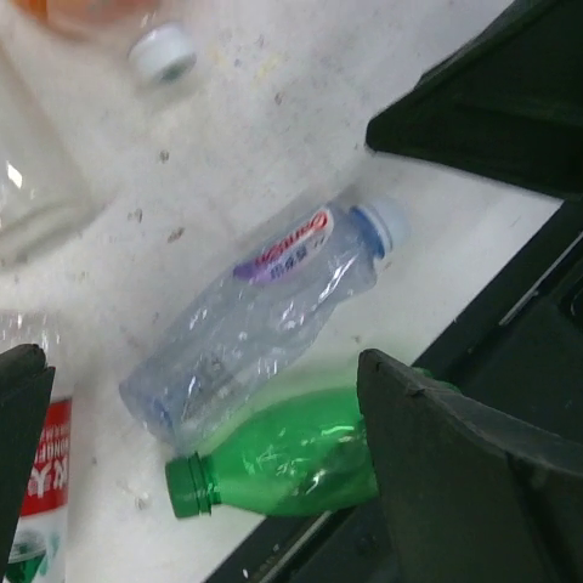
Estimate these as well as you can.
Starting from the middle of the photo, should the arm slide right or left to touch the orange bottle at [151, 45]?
left
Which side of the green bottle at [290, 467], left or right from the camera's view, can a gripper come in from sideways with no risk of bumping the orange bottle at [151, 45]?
right
